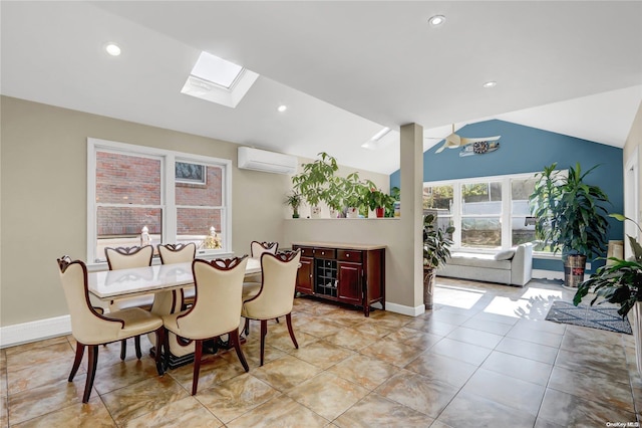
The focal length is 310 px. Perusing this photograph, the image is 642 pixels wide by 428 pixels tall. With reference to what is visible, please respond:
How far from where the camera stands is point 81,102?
3.65 m

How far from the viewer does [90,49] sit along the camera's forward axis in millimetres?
3088

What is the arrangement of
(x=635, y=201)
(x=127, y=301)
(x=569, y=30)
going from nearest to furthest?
1. (x=569, y=30)
2. (x=127, y=301)
3. (x=635, y=201)

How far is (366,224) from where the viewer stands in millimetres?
4633

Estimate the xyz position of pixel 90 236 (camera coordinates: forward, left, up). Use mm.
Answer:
(3838, 2827, -277)

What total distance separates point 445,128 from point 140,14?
24.1ft

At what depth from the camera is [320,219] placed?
531 cm

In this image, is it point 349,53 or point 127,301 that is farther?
point 127,301

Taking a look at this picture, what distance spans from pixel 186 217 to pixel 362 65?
3.53 meters

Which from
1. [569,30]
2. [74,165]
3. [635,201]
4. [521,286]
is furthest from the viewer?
[521,286]

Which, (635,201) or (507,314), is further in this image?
(635,201)

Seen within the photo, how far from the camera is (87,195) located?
3.82m

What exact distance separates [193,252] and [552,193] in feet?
21.2

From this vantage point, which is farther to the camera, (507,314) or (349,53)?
(507,314)

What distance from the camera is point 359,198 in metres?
4.96

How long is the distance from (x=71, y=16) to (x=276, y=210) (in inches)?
151

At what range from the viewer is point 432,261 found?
4.48 meters

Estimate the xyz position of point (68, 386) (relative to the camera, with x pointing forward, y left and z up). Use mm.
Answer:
(2439, 1969, -1343)

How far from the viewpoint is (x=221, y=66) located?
4168 mm

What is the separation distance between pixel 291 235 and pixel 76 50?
392 centimetres

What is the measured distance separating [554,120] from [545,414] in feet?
17.8

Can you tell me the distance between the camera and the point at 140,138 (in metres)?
4.25

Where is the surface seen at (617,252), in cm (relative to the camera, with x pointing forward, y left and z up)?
(526, -499, -65)
